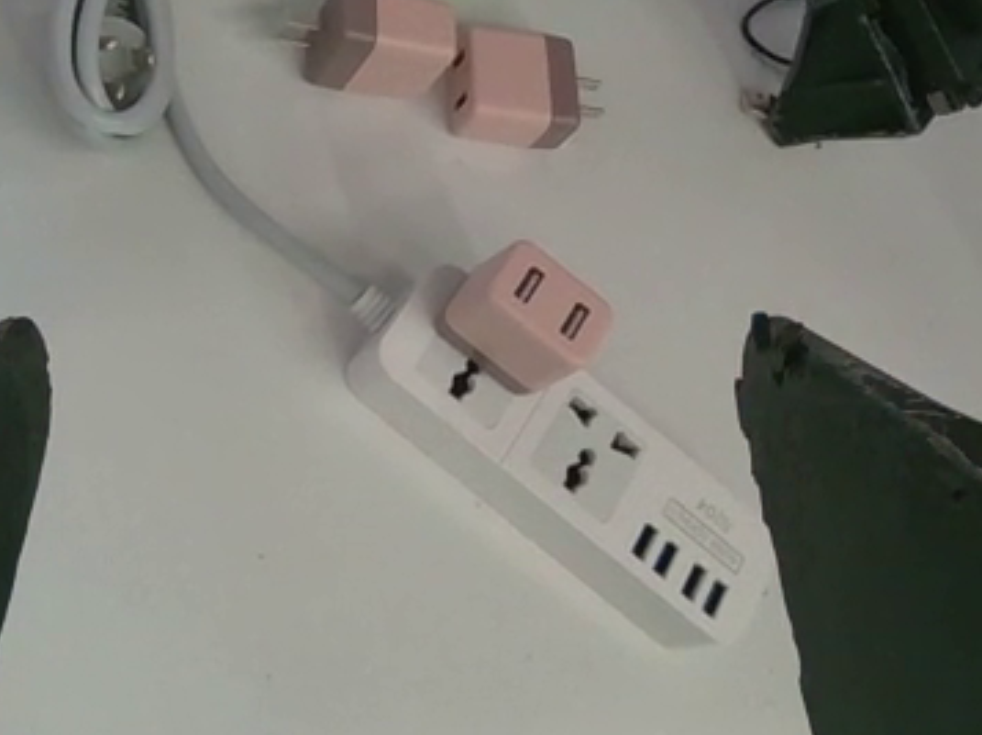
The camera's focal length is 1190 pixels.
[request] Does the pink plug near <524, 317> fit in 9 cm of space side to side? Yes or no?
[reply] Yes.
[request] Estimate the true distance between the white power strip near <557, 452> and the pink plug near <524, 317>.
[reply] Around 6.4 cm.
